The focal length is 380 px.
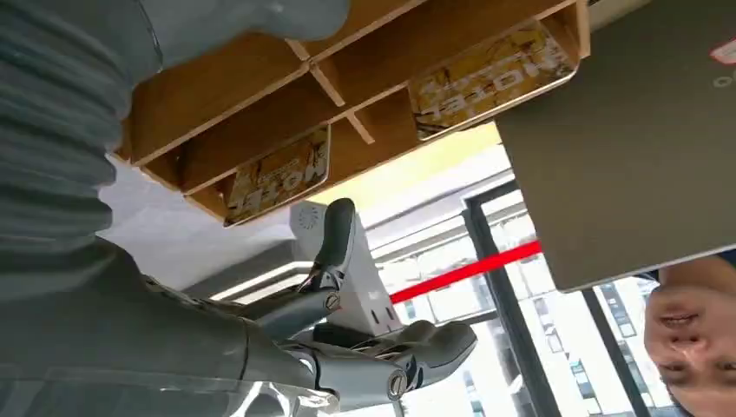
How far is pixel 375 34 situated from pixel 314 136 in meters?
0.06

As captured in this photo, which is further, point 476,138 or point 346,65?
point 476,138

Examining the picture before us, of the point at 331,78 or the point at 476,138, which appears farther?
the point at 476,138

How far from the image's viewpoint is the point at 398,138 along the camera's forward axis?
0.618 ft

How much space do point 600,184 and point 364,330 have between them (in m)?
1.14

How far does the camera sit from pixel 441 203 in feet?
12.59

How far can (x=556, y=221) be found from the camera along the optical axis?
298 millimetres

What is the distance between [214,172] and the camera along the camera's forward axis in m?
0.20

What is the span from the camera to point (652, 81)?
315mm

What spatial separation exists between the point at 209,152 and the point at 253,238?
3.10 m

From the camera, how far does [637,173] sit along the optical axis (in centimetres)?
27.8

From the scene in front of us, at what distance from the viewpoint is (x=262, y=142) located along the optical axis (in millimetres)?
186

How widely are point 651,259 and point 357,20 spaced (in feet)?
0.78

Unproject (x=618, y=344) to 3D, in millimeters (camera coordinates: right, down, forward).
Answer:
(2106, 1127, 3145)

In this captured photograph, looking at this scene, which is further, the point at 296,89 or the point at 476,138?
the point at 476,138

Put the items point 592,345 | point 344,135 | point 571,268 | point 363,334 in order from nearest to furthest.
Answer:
point 344,135 < point 571,268 < point 363,334 < point 592,345

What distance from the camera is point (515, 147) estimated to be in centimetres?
36.1

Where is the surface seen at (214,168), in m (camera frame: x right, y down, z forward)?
(-0.081, -0.022, 0.195)

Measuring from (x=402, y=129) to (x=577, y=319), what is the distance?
370.8 cm

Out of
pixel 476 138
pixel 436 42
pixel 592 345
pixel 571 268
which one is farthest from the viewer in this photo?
pixel 592 345

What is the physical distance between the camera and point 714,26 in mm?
311

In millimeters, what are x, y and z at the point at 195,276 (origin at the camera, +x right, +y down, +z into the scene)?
(-1550, 584, 3337)

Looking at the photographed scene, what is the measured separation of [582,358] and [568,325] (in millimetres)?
285
